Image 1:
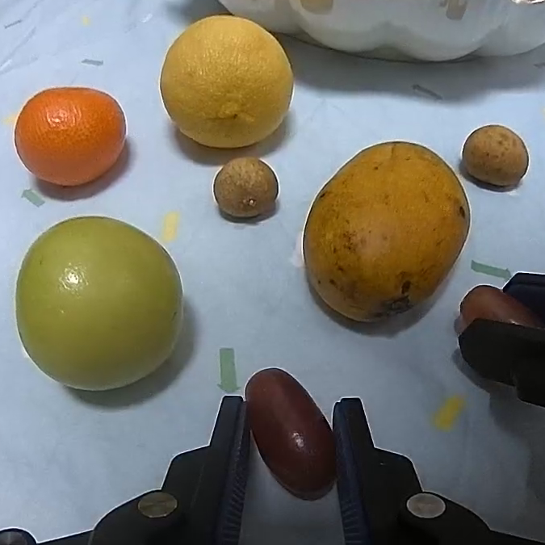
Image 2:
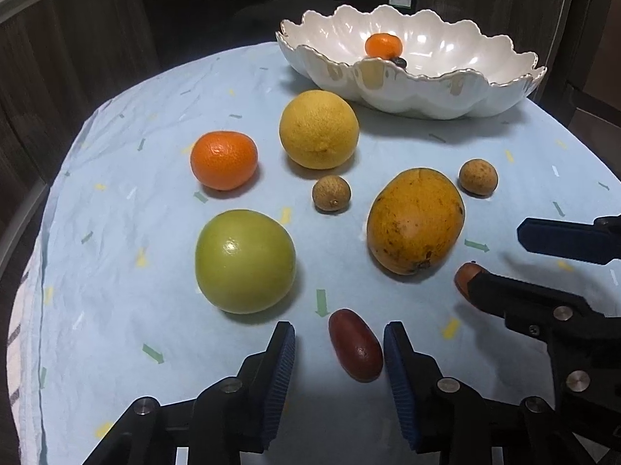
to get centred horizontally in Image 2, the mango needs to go left.
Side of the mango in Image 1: right.
